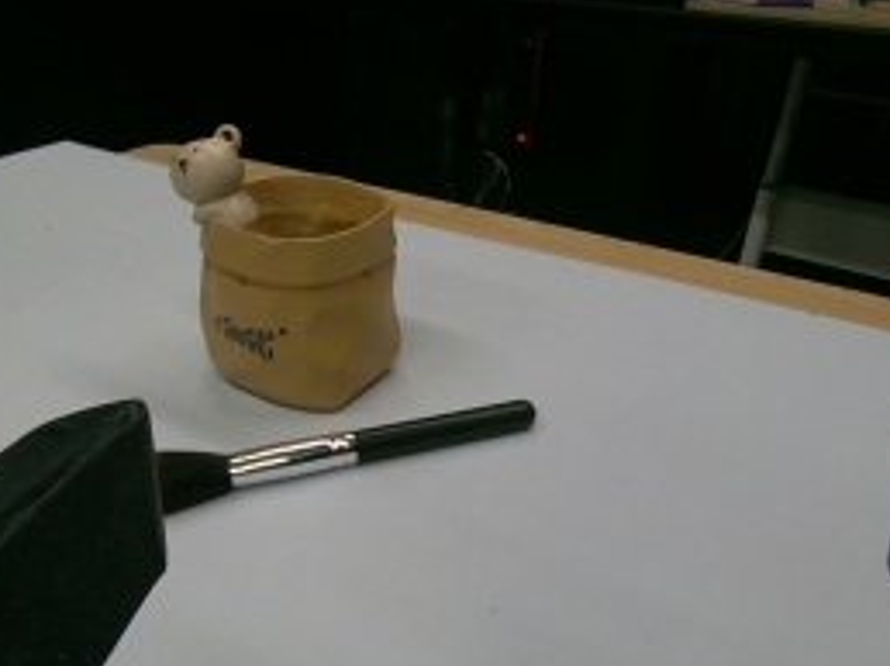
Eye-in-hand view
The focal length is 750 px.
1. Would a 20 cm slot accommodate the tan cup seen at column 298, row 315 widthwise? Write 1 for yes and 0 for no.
1
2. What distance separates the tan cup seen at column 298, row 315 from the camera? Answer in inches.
11.2 in
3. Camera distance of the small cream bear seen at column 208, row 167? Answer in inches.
10.8 in
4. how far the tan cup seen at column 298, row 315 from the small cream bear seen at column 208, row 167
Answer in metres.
0.063 m
